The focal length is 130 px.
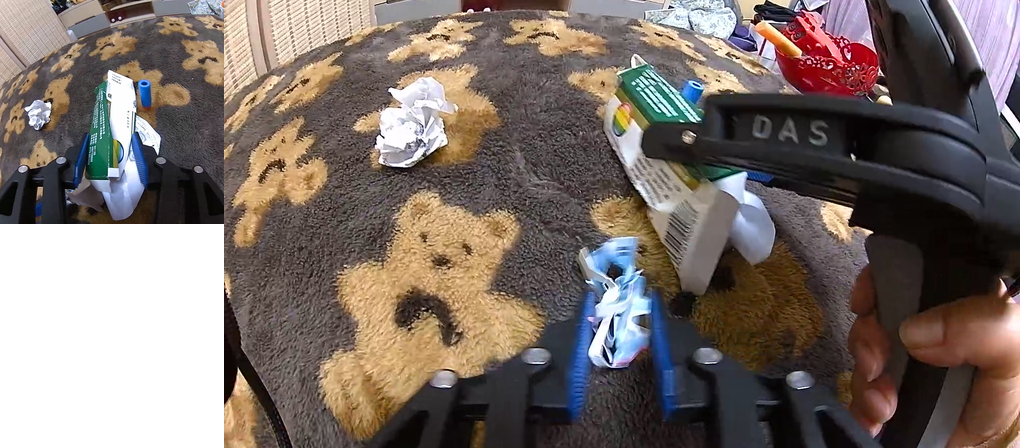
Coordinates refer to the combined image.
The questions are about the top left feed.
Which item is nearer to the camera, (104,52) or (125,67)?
(125,67)

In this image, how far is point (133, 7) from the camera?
1.05 meters

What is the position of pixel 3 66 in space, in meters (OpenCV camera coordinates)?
(-0.635, -0.255, 0.529)

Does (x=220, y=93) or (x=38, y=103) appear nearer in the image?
(x=220, y=93)

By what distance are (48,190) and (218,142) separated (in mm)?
151

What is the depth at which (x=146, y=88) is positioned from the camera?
0.13 meters

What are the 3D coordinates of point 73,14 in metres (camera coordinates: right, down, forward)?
(-0.411, -1.048, 1.079)

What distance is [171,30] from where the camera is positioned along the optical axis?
0.23 meters

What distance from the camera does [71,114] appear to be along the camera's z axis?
20.0 cm

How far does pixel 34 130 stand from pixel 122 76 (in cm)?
18.9

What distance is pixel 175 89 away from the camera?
15.5cm

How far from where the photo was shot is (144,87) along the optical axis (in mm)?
126

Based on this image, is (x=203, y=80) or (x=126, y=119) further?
(x=203, y=80)

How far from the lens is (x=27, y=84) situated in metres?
0.36

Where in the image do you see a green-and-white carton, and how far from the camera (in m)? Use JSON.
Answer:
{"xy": [110, 126], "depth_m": 0.113}

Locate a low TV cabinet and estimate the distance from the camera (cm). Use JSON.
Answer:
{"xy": [131, 5], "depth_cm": 101.6}

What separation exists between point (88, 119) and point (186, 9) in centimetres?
145.6

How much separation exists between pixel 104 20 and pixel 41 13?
2.326 ft

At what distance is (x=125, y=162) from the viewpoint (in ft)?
0.33

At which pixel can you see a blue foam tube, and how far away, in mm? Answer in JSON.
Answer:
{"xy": [145, 96], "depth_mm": 138}
